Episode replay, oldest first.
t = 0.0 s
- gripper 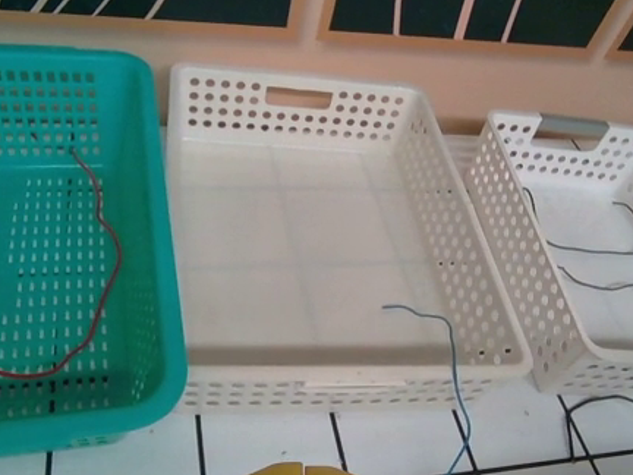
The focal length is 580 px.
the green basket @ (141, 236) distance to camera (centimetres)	41.1
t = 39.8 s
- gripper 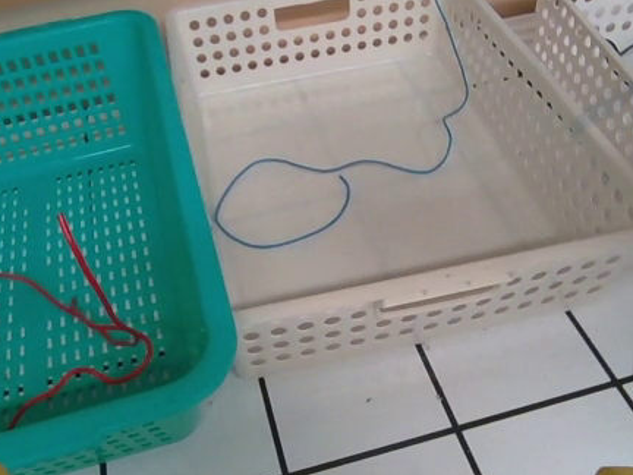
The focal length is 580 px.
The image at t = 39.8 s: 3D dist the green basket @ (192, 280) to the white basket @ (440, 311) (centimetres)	13.9
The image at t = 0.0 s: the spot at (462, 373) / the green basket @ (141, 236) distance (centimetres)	24.2
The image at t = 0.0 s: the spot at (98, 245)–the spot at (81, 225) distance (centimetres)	2.9
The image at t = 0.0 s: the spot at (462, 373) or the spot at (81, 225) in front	spot at (462, 373)
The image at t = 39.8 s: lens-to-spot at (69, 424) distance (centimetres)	22.1
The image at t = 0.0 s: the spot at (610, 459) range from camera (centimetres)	45.1
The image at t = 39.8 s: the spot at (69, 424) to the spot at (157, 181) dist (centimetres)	23.6
